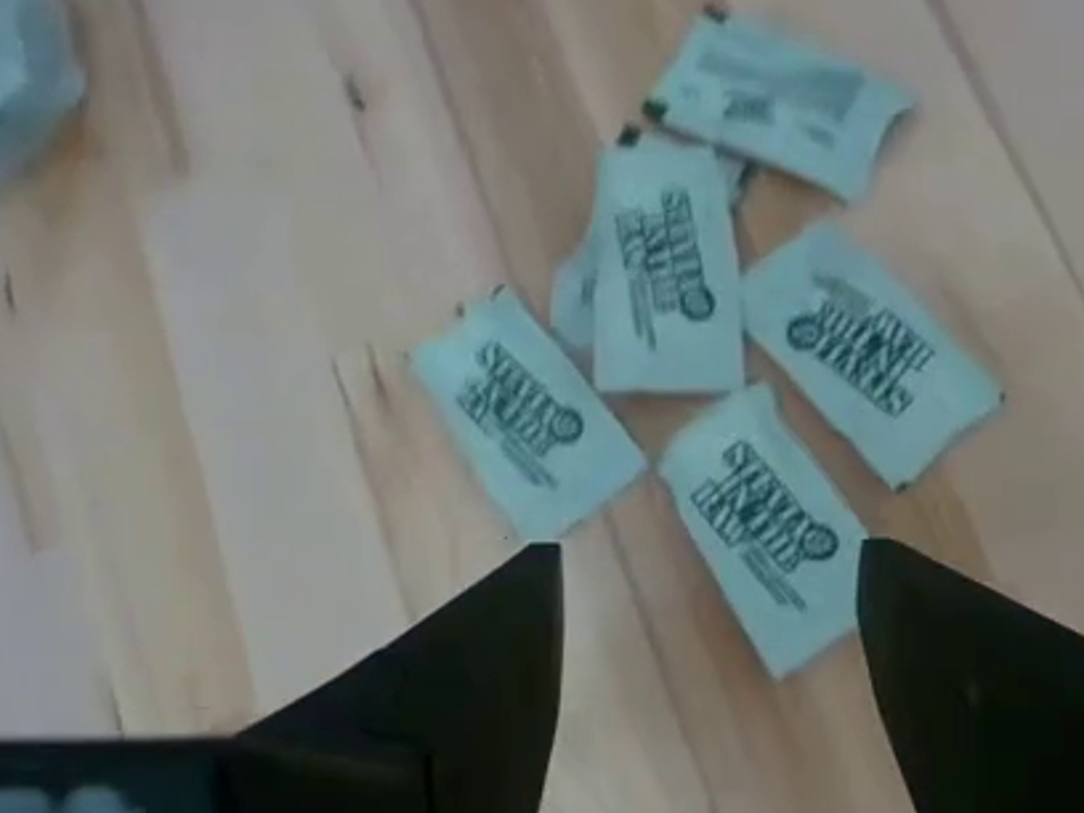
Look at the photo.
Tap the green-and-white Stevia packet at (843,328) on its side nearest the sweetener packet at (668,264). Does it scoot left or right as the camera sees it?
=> right
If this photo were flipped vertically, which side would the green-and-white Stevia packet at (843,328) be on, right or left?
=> right
